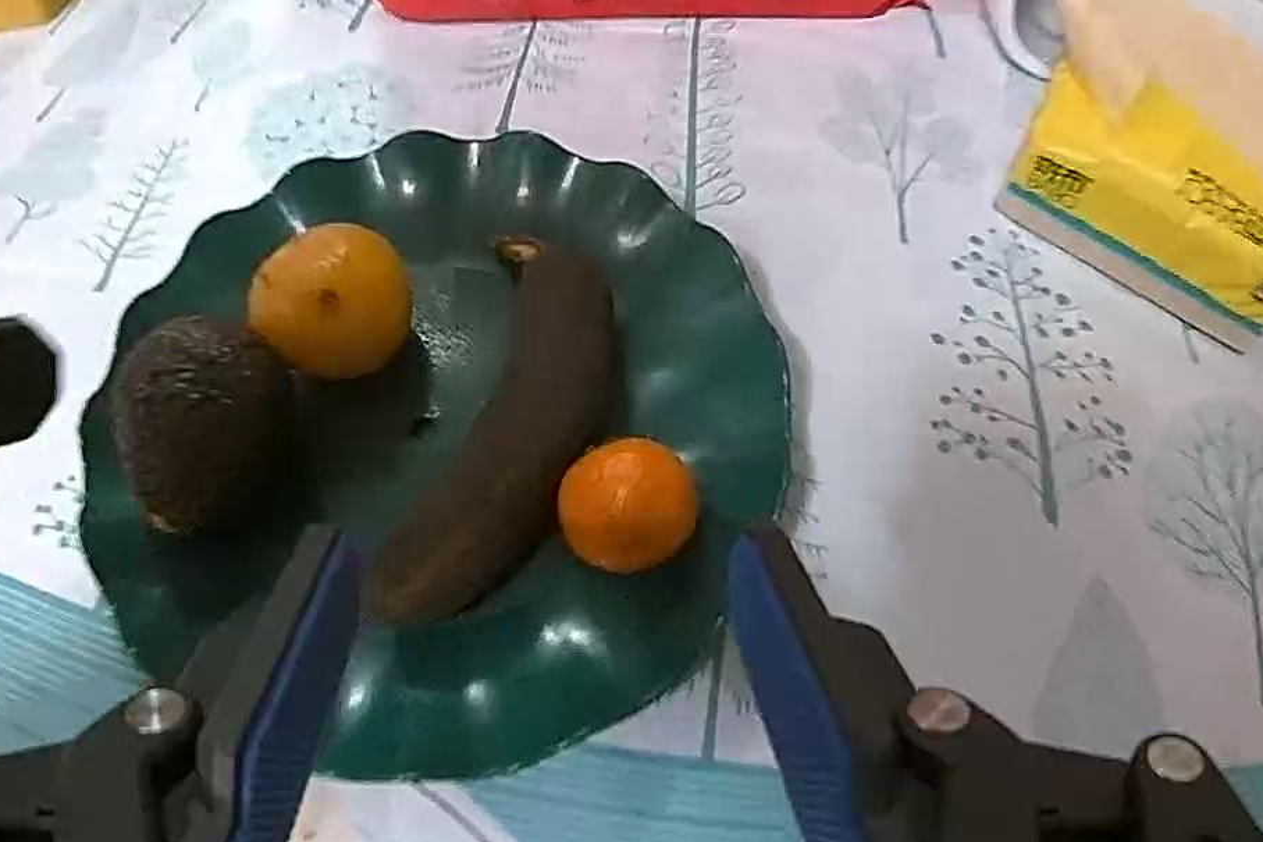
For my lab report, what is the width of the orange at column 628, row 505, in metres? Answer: 0.040 m
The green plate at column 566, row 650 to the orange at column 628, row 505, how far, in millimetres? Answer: 47 mm
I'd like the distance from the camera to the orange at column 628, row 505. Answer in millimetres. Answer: 231 mm
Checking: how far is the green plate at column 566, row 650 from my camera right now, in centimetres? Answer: 23.4 cm
